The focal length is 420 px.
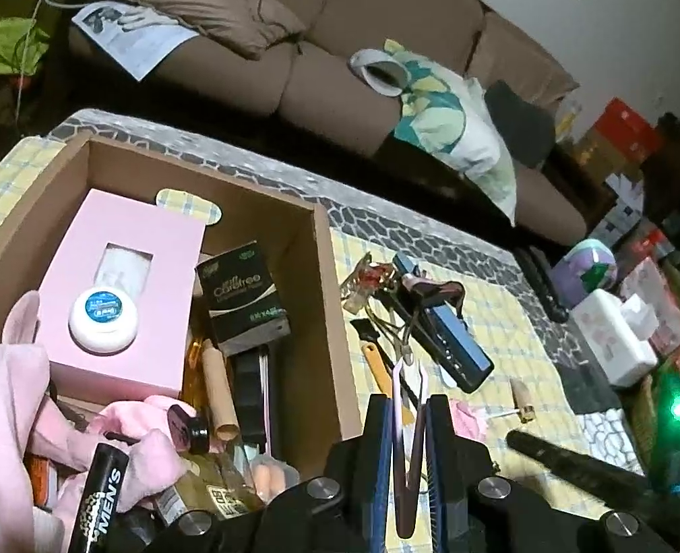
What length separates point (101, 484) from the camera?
0.447 feet

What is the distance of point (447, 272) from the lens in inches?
23.04

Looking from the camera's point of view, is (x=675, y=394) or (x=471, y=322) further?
(x=471, y=322)

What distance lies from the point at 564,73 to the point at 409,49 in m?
0.729

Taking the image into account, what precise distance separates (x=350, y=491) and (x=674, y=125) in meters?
2.931

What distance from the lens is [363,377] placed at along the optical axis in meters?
0.374

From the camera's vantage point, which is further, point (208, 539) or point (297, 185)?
point (297, 185)

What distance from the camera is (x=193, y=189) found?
0.332 m

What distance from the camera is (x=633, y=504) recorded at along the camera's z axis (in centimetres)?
17.6

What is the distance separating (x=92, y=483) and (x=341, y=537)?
128 millimetres

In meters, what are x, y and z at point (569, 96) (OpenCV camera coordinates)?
(1.108, -0.936, 1.720)

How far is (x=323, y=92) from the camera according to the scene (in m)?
0.989

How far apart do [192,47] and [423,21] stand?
95.2 centimetres

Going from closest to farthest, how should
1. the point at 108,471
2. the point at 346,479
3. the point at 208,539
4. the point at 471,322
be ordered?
the point at 208,539, the point at 346,479, the point at 108,471, the point at 471,322

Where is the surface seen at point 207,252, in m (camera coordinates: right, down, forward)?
(-0.126, -0.023, 0.382)

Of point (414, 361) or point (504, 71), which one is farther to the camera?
point (504, 71)

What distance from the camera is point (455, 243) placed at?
67.8 cm

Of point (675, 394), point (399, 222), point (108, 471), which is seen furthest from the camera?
point (399, 222)

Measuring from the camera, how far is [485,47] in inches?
55.42

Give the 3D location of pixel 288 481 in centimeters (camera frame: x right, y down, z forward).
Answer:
(-3.5, 12.3, 23.1)

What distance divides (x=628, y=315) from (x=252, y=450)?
0.666 meters

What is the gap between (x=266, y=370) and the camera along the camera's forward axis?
0.979 feet

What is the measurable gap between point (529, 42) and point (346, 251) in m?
1.582
